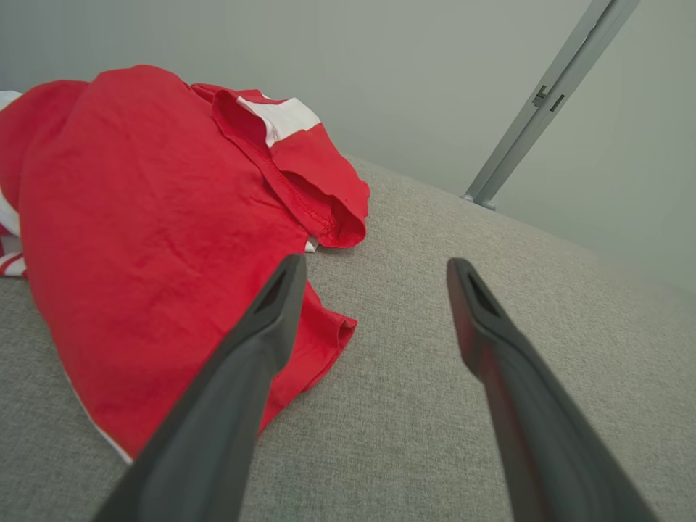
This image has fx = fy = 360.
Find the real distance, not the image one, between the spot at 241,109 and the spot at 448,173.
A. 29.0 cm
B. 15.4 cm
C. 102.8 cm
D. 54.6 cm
D
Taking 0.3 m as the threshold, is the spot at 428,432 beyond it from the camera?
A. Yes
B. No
B
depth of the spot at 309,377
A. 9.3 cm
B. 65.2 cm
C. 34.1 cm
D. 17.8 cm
D
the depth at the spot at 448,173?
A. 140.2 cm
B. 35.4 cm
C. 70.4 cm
C
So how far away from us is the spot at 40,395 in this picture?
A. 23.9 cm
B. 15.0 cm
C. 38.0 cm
B
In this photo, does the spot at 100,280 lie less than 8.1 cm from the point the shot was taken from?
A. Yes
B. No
B
